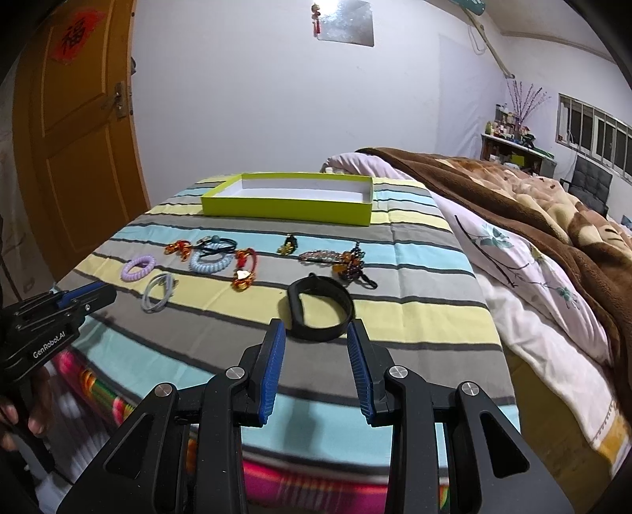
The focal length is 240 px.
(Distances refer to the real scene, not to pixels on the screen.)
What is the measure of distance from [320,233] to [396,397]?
0.877ft

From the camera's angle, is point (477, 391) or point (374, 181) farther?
point (374, 181)

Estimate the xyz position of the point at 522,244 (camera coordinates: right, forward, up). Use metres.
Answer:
(0.438, 0.369, 0.044)

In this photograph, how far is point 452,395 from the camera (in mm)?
67

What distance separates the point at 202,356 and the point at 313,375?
0.086 meters

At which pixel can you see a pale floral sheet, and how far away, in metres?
[513, 269], 0.352 metres

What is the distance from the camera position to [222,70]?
96.1 centimetres

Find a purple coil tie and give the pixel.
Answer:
(138, 267)

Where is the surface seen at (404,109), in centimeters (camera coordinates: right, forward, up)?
(65.7, 141.3, 113.1)

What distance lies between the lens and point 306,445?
114 mm

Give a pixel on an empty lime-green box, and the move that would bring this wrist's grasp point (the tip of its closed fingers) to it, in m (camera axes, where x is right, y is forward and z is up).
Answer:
(284, 208), offset (-0.044, 0.217, 0.120)

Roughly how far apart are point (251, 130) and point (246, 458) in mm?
1482

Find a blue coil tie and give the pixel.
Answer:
(211, 260)

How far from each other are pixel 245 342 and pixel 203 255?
0.484ft

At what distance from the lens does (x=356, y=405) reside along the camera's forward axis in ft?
0.446

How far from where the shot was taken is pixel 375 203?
1.356ft

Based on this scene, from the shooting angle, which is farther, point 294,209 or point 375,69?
point 375,69

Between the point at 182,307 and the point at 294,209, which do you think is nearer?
the point at 182,307

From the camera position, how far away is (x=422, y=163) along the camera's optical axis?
726mm

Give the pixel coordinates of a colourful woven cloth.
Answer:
(276, 475)

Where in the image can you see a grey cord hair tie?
[157, 295]

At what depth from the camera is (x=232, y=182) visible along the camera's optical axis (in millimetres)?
464

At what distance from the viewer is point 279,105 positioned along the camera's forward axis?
1195mm
